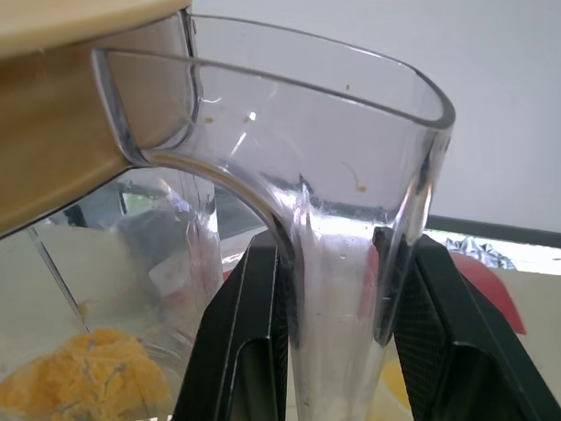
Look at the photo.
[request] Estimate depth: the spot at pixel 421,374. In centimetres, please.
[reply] 6.8 centimetres
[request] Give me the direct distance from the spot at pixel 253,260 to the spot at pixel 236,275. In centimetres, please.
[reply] 0.5 centimetres
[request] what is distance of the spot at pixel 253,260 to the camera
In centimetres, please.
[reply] 7.1 centimetres
